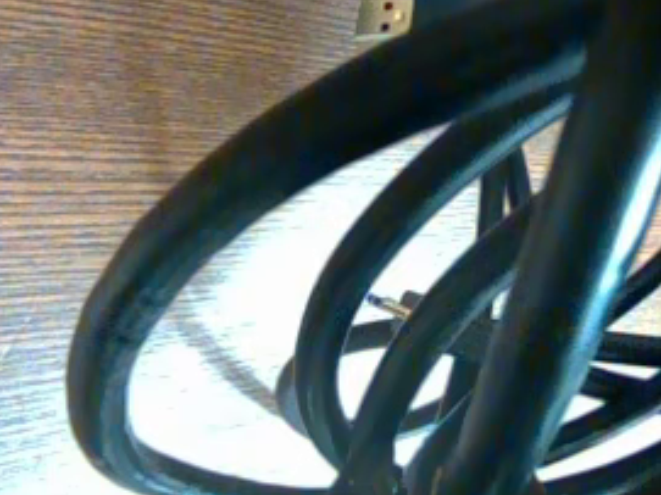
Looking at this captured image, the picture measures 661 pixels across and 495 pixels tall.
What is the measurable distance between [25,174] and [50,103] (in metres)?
0.015

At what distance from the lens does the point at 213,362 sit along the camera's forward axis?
0.214 meters

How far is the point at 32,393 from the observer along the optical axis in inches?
7.42

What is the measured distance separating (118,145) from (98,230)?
20mm

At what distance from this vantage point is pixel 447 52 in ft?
0.214

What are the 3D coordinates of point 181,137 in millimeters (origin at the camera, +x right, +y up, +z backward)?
(-34, 26, -189)

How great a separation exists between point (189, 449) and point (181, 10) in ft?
0.368

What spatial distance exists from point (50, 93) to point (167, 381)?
0.251ft

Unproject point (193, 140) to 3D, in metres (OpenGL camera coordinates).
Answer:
(-0.031, 0.025, -0.191)

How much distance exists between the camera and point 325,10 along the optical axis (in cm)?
19.9

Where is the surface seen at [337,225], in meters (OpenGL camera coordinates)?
(0.003, 0.006, -0.222)

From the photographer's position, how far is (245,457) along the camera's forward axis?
0.754 feet

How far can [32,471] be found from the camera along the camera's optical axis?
0.639 ft

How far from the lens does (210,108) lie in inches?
7.51

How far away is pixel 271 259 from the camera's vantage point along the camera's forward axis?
0.701ft

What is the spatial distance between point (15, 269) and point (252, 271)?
57 millimetres

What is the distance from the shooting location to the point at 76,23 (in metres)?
0.168
